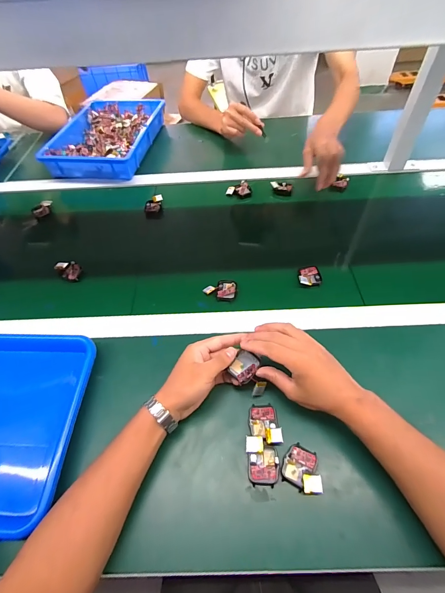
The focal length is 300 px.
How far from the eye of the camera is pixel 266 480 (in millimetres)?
373

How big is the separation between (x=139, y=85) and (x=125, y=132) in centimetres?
159.8

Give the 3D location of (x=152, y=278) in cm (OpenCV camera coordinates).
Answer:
(-13.4, -3.5, 58.3)

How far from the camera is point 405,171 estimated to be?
74.9 centimetres

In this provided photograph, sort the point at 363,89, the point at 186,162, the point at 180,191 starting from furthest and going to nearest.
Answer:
1. the point at 363,89
2. the point at 186,162
3. the point at 180,191

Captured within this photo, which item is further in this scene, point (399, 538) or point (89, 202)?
point (89, 202)

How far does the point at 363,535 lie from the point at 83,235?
1.274 meters

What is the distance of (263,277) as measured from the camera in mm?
569

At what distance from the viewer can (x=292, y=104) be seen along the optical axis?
3.186 ft

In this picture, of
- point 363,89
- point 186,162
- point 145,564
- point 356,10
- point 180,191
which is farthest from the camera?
point 363,89

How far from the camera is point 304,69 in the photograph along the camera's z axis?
3.033ft

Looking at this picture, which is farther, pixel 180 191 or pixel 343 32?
pixel 180 191

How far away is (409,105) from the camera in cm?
63.6

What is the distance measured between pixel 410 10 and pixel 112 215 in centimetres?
119.5

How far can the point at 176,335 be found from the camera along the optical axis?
0.504 meters

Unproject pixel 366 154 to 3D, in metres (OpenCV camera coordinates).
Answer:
(0.856, -0.844, 1.804)

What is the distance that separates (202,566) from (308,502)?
139mm

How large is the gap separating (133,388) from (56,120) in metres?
0.845

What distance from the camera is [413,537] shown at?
0.329 meters

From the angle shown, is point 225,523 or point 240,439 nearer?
point 225,523

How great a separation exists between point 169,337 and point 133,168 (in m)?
0.492

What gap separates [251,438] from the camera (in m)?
0.392

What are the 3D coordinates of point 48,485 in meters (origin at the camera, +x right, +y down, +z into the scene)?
(-0.206, 0.224, 0.360)
